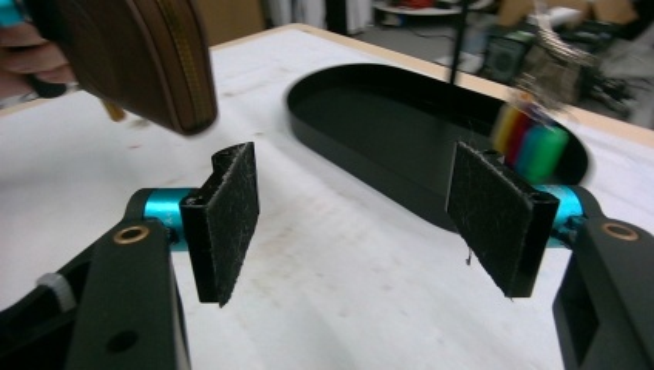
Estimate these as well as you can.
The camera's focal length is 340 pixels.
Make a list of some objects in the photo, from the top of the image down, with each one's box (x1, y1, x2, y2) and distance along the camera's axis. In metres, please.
- black oval tray: [287, 65, 588, 231]; 0.349 m
- colorful marker bundle: [490, 92, 569, 183]; 0.244 m

